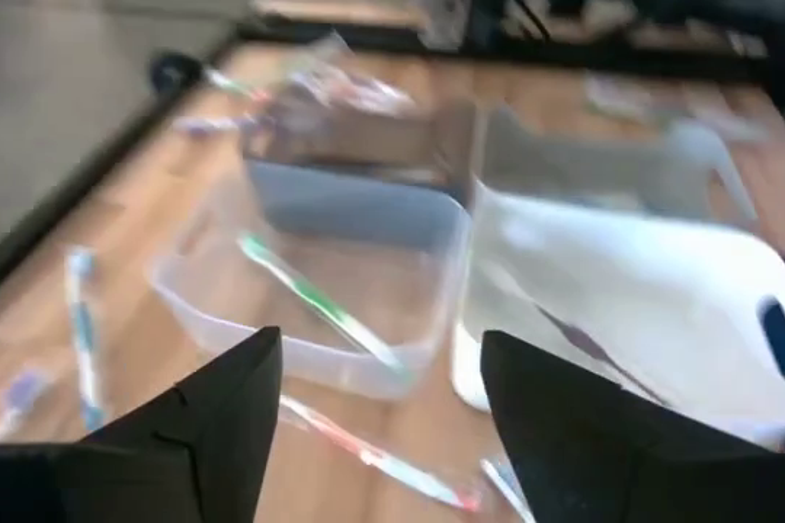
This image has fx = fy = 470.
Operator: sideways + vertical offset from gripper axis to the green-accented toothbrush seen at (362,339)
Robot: Right by 0.005m, down by 0.105m.
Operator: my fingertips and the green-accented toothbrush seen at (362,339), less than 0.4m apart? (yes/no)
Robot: Yes.
